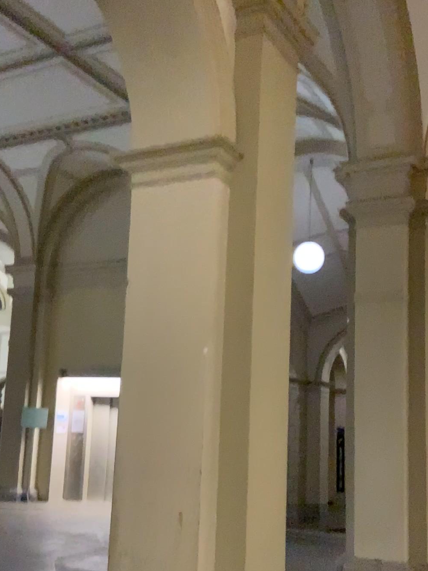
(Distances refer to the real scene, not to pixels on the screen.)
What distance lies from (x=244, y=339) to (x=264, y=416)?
1.55ft

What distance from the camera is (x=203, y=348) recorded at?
12.2 ft

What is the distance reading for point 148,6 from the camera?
3897 millimetres

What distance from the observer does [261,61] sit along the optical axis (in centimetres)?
430

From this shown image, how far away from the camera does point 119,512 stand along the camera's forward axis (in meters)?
3.79

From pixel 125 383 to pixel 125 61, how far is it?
1895mm

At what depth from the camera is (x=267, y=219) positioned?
4.19m

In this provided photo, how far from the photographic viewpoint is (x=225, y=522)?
3605 millimetres

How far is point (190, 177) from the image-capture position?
3958mm

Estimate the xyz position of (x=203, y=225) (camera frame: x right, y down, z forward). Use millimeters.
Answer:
(-61, -331, 3882)

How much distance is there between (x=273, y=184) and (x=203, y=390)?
1.37 m

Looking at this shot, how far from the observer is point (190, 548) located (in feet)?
11.5

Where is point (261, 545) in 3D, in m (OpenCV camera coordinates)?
(0.27, 1.48, 3.87)

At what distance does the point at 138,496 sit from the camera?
3.74 meters

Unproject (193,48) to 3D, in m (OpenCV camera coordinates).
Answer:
(-0.11, -1.32, 3.93)
